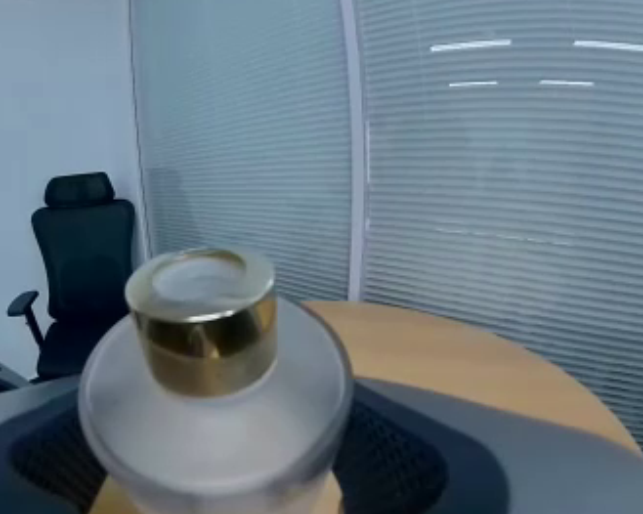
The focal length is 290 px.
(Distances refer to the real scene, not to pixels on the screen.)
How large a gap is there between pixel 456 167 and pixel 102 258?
1432mm

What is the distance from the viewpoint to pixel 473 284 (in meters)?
0.764

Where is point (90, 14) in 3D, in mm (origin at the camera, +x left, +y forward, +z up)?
(1101, 927, 1293)

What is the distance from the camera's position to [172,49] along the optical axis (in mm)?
931

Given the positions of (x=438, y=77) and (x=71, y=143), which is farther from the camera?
(x=71, y=143)

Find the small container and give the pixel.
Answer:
[214,407]

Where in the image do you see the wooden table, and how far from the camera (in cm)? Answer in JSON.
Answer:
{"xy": [471, 358], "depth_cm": 62.1}

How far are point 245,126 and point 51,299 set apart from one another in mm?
1210

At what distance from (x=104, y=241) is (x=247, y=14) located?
45.64 inches

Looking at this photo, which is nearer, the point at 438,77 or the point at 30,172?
the point at 438,77

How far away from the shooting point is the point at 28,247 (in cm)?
94.4

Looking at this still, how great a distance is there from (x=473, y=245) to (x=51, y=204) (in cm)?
163.2

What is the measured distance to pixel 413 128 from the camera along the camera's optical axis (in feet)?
2.377

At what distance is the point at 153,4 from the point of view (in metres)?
0.896

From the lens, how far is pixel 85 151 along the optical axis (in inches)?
43.42

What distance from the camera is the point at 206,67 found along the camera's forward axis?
897 mm

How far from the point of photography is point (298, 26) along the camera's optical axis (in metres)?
0.739

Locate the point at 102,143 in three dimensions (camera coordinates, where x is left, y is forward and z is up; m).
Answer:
(1.102, 1.175, 0.595)
